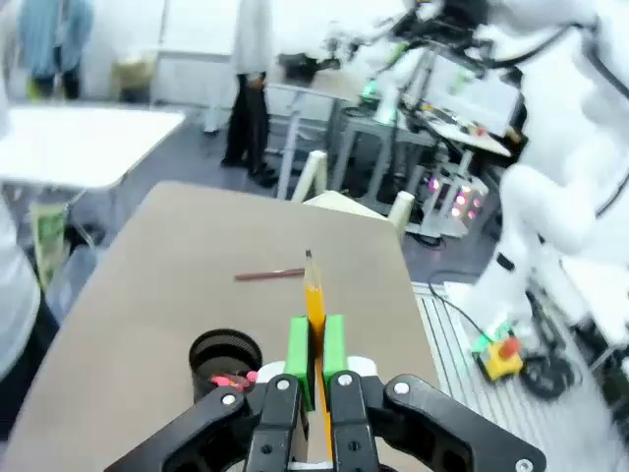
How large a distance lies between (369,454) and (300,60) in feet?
7.449

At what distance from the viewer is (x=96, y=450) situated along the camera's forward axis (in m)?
0.322

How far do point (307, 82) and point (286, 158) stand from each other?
0.556 m

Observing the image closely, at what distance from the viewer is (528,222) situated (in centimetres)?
67.5

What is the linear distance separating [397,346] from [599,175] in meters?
0.563

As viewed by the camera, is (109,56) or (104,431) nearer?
(104,431)

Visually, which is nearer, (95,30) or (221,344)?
(221,344)

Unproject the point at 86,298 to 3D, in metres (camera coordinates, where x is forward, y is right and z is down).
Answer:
(0.499, -0.379, 0.090)

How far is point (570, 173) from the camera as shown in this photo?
2.030 feet

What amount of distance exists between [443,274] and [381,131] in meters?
1.050

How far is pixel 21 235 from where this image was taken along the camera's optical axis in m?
1.719

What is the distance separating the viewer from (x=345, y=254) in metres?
0.747

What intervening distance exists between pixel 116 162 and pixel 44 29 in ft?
6.414

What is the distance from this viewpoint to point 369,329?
585 mm

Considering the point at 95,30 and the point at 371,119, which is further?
the point at 95,30

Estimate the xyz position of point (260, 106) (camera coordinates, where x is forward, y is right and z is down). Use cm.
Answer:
(240.7, -40.0, -98.1)

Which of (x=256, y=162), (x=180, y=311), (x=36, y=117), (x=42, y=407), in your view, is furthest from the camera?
(x=256, y=162)

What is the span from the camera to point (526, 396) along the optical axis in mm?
669

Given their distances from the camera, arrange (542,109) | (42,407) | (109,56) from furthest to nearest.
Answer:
(109,56), (542,109), (42,407)

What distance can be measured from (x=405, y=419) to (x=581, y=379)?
974mm

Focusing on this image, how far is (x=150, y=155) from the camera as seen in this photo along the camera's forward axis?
9.505 feet

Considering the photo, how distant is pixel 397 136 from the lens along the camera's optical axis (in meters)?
2.245

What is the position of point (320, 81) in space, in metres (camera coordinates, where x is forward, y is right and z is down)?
(2.321, 0.028, -1.137)
